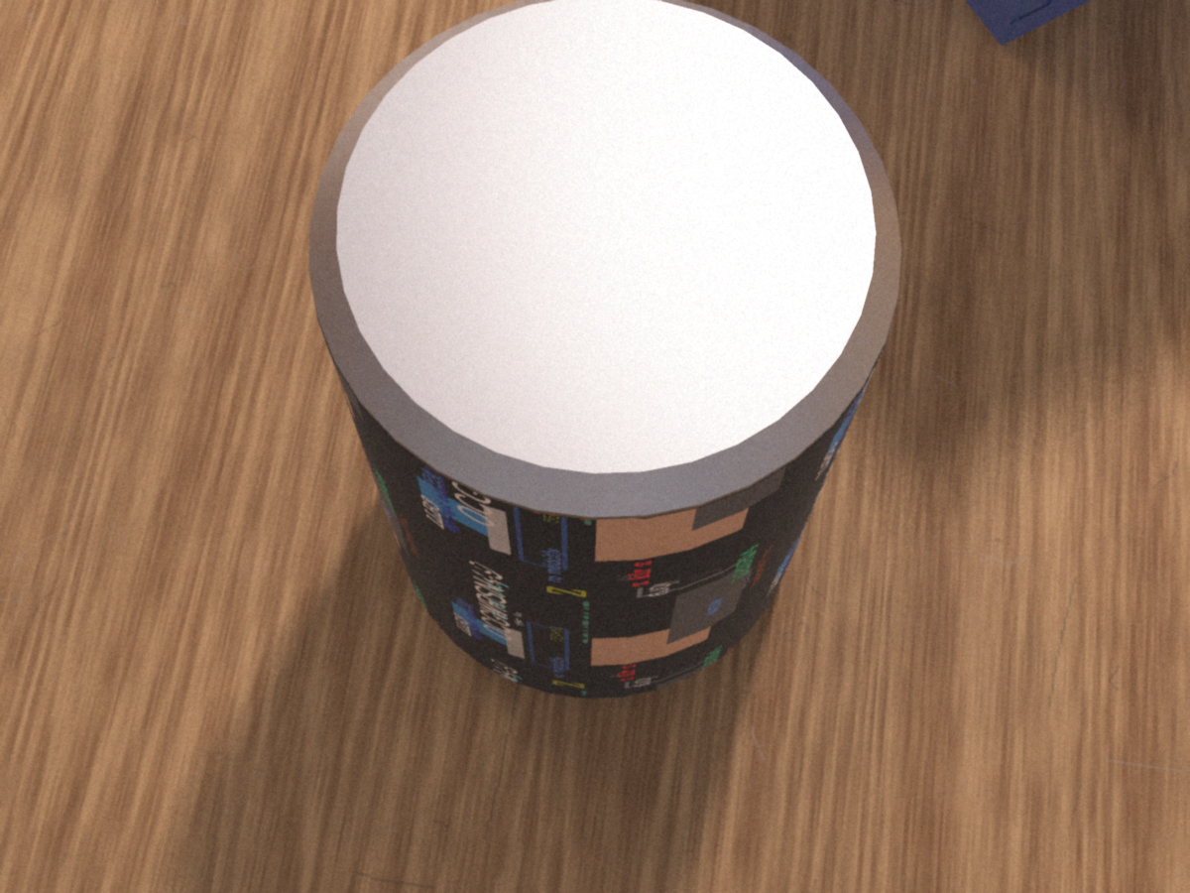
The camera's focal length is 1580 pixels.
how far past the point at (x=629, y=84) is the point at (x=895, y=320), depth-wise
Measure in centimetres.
11.0 centimeters.
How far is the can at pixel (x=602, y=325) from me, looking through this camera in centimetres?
18.9 centimeters.
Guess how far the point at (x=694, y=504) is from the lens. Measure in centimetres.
18.5 centimeters.
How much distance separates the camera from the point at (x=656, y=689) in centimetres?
27.9 centimeters.
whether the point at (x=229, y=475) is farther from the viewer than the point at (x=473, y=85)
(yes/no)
Yes.
